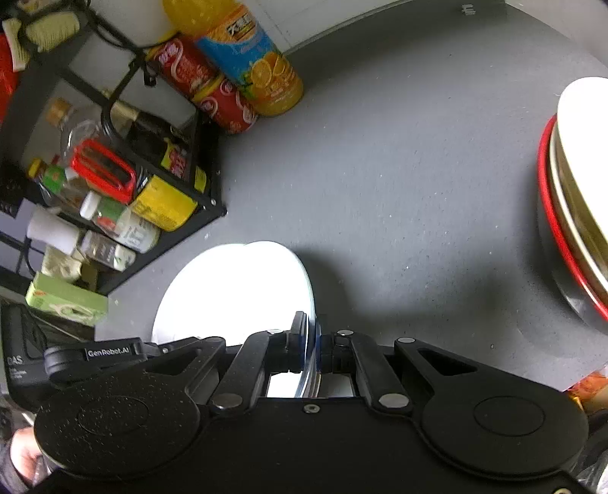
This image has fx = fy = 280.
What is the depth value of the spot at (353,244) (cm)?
24.4
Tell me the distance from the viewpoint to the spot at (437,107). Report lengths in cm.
25.1
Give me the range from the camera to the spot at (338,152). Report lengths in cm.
28.9
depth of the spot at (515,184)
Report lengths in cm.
19.0
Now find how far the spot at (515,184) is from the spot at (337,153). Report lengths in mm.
183
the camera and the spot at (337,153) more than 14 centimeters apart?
yep
